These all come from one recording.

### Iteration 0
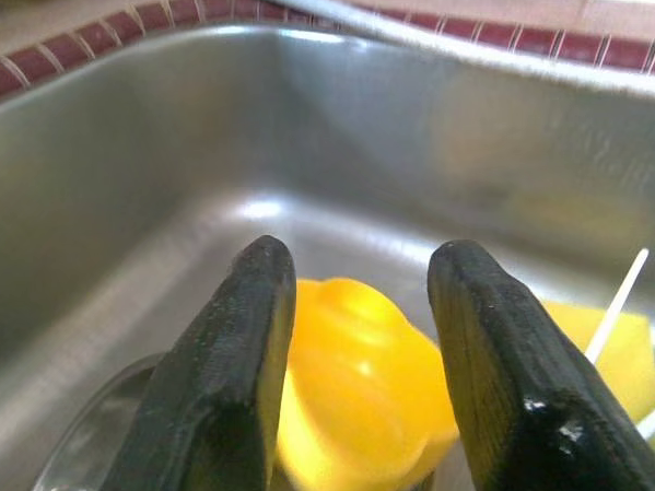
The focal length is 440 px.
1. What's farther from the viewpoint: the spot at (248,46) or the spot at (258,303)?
That's the spot at (248,46).

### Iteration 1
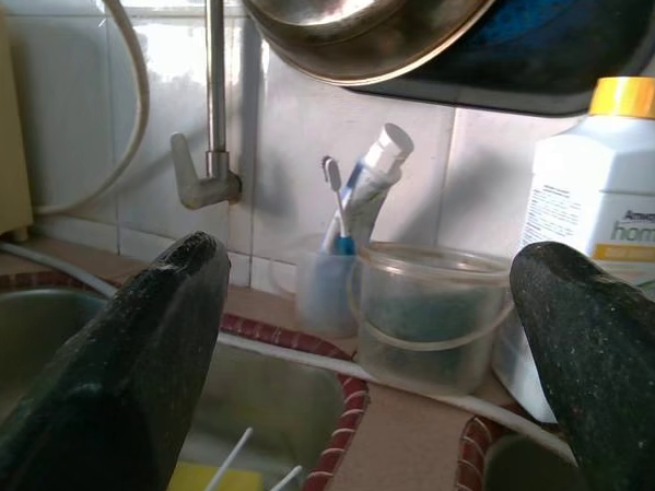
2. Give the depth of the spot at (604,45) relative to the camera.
That's 11 inches.
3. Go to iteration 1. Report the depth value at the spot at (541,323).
3 inches, roughly.
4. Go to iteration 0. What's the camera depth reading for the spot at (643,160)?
I'd estimate 8 inches.
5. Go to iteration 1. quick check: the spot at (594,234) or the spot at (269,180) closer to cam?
It's the spot at (594,234).
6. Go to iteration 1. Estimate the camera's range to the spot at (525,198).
That's 14 inches.
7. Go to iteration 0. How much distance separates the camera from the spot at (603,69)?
Around 7 inches.
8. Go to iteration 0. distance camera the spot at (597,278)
Estimated at 10 inches.
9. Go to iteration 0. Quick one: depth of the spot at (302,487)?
Close to 6 inches.
